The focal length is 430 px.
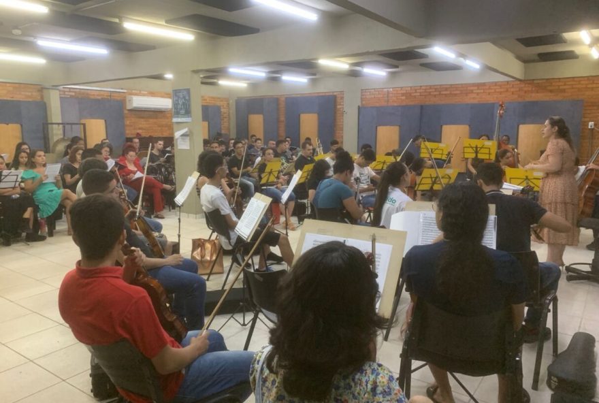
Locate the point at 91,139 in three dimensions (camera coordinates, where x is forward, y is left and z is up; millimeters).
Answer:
(11188, 5432, 1609)

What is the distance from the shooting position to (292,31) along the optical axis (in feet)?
20.1

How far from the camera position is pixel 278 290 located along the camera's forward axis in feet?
3.76

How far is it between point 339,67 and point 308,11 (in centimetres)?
464

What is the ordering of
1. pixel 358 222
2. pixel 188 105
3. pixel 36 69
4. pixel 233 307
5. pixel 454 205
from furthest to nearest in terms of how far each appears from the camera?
pixel 36 69 → pixel 188 105 → pixel 358 222 → pixel 233 307 → pixel 454 205

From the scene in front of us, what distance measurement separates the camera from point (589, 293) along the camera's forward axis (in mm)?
3934

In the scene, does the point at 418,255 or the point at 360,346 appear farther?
the point at 418,255

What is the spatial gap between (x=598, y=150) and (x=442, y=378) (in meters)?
4.88

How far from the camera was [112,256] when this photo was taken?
1.59m

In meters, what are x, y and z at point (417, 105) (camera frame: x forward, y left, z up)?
(11.16, -3.08, 2.51)

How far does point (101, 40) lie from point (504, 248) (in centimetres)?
714

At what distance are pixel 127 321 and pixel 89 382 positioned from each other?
60.0 inches

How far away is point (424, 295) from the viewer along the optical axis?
186 centimetres

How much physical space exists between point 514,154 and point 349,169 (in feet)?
15.3

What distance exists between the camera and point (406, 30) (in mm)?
4441

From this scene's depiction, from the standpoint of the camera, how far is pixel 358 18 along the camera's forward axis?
213 inches

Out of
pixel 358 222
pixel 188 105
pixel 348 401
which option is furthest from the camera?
pixel 188 105

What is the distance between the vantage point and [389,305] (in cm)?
185

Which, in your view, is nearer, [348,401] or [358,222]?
[348,401]

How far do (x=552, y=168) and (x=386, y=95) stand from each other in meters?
7.81

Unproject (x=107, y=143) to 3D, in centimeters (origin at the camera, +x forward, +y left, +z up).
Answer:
(768, 345, 104)

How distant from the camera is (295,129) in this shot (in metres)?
13.4

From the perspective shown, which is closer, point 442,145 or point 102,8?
point 102,8
